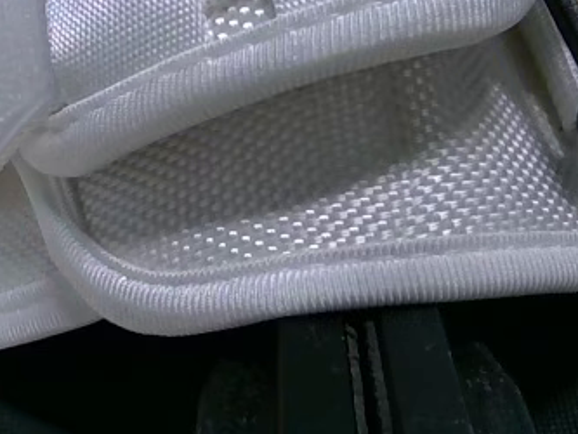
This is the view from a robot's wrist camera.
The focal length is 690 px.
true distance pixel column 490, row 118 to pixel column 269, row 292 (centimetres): 3.5
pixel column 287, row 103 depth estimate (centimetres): 7.8
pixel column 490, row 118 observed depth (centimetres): 8.3
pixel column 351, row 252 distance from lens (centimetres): 7.3
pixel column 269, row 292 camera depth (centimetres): 7.2
